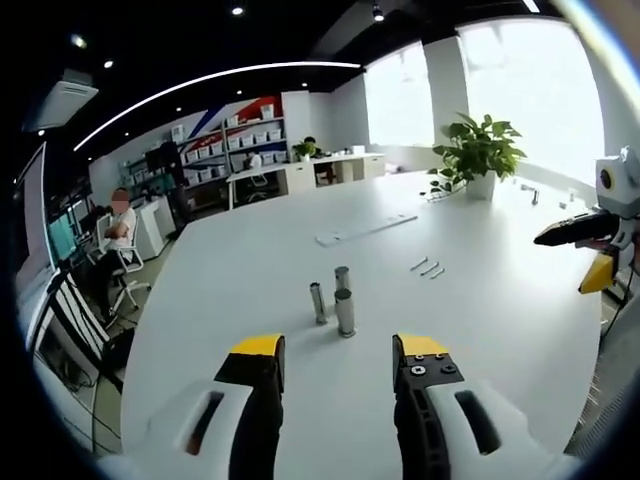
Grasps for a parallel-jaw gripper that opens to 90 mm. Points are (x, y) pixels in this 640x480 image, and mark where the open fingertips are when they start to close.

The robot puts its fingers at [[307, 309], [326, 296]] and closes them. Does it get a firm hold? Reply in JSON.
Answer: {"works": true}

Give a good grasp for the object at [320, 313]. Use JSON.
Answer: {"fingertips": [[305, 306], [331, 301]]}

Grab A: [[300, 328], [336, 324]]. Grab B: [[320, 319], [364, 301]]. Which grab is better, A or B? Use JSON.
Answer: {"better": "B", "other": "finger_hits_object"}

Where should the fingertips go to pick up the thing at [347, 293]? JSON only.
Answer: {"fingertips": [[327, 314], [362, 311]]}

